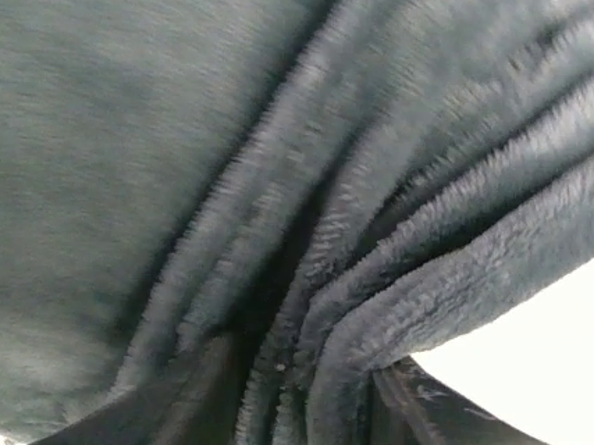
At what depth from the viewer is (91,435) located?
7.7 centimetres

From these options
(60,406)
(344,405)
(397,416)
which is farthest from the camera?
(60,406)

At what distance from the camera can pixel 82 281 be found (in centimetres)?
14.2

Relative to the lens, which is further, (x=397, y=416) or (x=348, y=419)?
(x=348, y=419)

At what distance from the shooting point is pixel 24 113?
0.429 ft

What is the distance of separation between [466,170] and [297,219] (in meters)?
0.037

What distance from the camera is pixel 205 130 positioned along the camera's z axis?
0.132 m

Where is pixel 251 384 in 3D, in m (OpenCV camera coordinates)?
(-0.010, 0.036, 0.132)

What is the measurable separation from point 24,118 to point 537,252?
0.110m

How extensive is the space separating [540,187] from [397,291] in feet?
0.119

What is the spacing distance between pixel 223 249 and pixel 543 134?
0.070 m

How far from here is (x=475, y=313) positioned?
11.6cm

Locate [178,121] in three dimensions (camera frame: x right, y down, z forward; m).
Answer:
(-0.026, -0.022, 0.131)

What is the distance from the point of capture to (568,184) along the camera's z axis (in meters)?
0.118

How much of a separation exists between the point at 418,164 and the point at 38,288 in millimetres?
92

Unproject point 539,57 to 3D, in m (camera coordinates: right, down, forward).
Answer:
(0.049, -0.033, 0.123)

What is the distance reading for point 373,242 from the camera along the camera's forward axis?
0.125 m

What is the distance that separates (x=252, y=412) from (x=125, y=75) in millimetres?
77

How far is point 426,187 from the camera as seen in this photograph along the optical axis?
12.6 cm

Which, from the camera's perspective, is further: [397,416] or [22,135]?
[22,135]

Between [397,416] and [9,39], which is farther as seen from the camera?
[9,39]

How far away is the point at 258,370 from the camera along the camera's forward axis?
0.432ft

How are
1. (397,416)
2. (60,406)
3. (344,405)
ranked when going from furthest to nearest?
1. (60,406)
2. (344,405)
3. (397,416)
